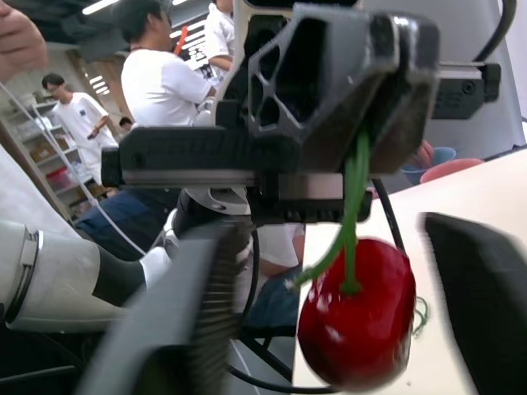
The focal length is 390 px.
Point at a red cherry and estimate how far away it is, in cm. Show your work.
Pixel: (353, 337)
Endpoints: (347, 390), (366, 239)
Size in the image = √((366 - 347)² + (390 - 239)²) = 152 px
Physical size ≈ 3.5 cm
Depth = focal length · physical size / size in the image = 390 · 3.5 / 152 = 9.0 cm
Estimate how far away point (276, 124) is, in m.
0.085
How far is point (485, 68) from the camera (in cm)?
13.2
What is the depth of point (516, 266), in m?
0.070
